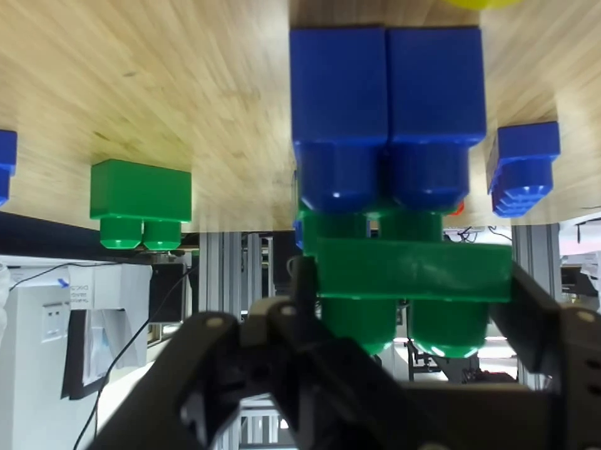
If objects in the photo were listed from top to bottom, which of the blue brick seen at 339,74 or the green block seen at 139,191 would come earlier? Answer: the blue brick
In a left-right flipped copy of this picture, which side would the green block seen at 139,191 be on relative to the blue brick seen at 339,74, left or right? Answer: right
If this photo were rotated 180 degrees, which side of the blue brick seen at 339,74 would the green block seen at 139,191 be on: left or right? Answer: right
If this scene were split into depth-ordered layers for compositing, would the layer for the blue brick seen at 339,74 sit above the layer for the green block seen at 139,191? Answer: yes
